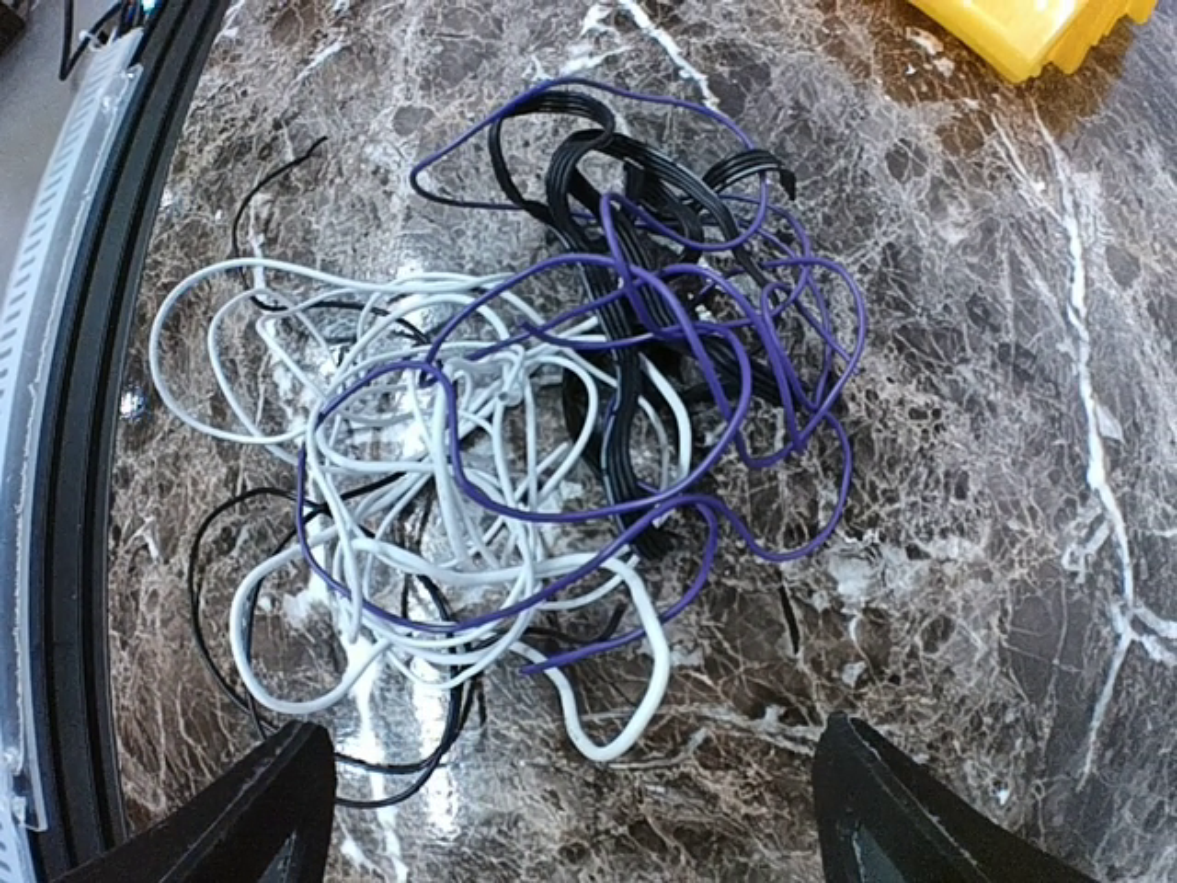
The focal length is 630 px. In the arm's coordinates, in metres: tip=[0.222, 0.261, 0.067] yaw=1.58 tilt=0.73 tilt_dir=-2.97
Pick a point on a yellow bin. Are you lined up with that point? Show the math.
Yellow bin: pixel (1019, 35)
Going straight down, the gripper lands at: (608, 710)
Offset right in the picture: about 0.143 m
Offset up in the picture: about 0.185 m
Picture right, in the arm's axes = (cos(yaw), sin(yaw)) = (cos(1.58), sin(1.58)) = (-0.009, 1.000)
Picture up, in the arm's axes = (-sin(yaw), cos(yaw)) = (-1.000, -0.009)
Move = offset right * picture right + offset up * picture up = 0.143 * (-0.009, 1.000) + 0.185 * (-1.000, -0.009) = (-0.186, 0.141) m
Goal = tip + move = (0.222, 0.261) + (-0.186, 0.141) = (0.036, 0.402) m
Length of the move = sqrt((-0.186)^2 + 0.141^2) = 0.233 m
Lined up (within 0.02 m)? 0.233 >= 0.02, so no
